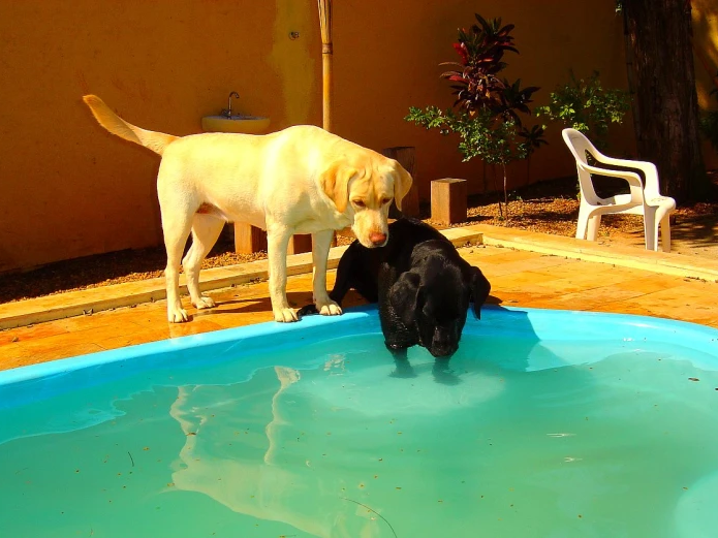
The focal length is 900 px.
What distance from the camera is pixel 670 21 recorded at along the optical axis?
10.2m

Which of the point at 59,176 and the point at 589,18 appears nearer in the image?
the point at 59,176

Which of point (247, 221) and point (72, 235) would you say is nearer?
point (247, 221)

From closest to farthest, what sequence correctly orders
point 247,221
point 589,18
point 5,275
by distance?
point 247,221, point 5,275, point 589,18

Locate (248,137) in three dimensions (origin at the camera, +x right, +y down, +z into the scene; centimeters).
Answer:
(-61, -73, 499)

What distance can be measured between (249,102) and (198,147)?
4.16 meters

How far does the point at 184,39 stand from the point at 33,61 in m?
1.45

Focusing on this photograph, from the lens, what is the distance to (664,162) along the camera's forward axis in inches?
420

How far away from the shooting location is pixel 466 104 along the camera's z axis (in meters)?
9.91

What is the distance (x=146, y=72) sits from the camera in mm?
8266

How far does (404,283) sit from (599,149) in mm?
7940

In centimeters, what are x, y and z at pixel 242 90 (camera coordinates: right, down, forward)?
(-116, -177, 892)

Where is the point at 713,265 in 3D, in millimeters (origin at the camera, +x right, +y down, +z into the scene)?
(2286, -20, 5783)

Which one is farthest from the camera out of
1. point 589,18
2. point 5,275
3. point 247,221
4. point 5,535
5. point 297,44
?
point 589,18

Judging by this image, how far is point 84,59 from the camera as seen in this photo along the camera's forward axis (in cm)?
790

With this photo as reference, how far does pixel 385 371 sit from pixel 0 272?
14.5ft

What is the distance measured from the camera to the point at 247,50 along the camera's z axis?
8876mm

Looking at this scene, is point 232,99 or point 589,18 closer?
point 232,99

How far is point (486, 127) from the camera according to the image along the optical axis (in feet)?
31.5

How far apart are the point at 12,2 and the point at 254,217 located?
390cm

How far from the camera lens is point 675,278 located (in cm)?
585

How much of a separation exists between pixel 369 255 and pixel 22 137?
3920 millimetres

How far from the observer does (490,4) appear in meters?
11.1
